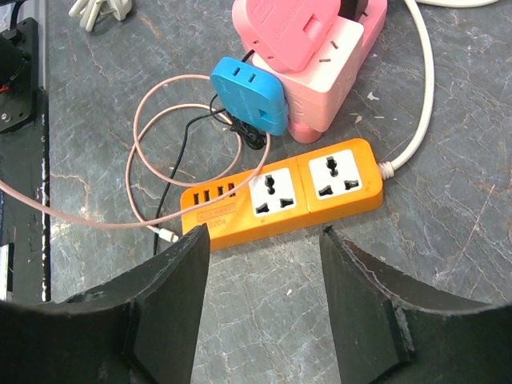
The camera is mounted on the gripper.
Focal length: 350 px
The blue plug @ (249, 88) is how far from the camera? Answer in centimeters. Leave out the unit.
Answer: 23.2
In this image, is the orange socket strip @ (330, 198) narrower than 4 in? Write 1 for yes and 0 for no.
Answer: 1
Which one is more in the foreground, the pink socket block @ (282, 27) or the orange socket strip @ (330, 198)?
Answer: pink socket block
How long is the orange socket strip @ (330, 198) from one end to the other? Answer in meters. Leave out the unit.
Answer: 0.156
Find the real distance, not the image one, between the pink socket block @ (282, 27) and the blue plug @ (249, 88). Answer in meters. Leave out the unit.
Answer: 0.045
